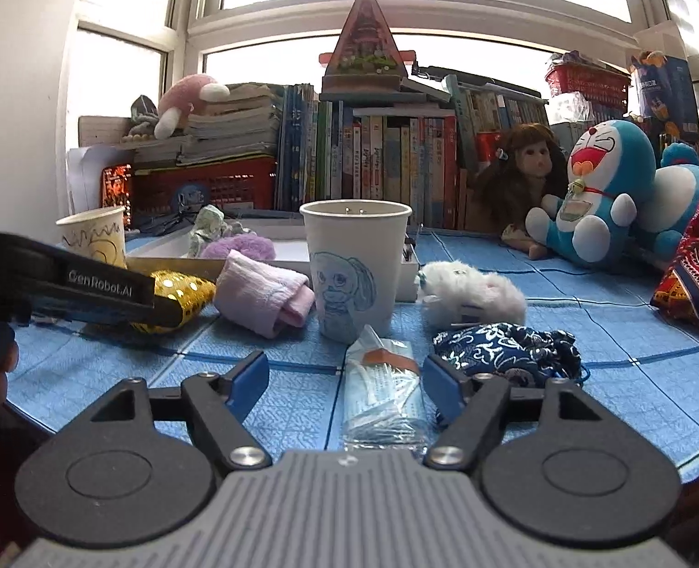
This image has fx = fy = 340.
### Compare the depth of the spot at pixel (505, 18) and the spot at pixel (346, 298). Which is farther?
The spot at pixel (505, 18)

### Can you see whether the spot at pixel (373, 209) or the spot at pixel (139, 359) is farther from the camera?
The spot at pixel (373, 209)

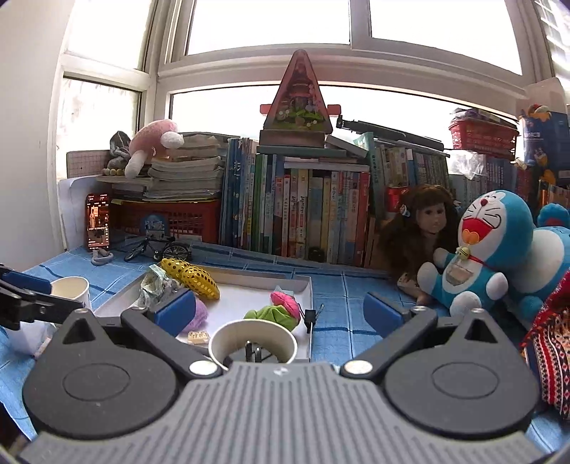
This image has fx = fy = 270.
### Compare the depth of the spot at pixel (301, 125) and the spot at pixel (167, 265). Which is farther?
The spot at pixel (301, 125)

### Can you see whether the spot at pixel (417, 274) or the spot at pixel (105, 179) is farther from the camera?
The spot at pixel (105, 179)

